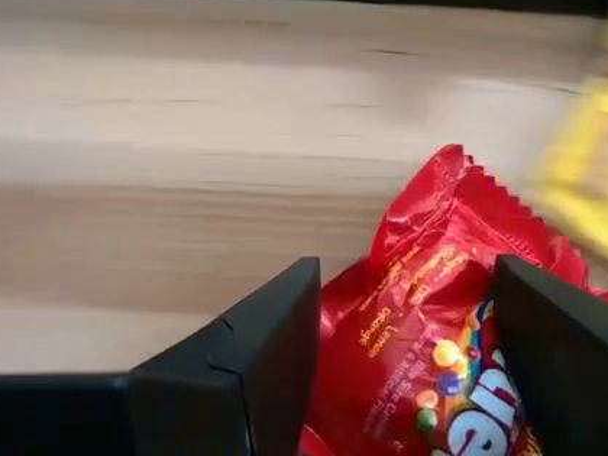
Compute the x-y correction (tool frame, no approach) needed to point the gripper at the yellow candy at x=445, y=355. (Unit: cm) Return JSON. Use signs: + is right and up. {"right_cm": 0.5, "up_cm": -0.8}
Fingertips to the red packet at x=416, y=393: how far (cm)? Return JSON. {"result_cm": 2.7}
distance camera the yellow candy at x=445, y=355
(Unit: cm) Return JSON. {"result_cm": 9.5}
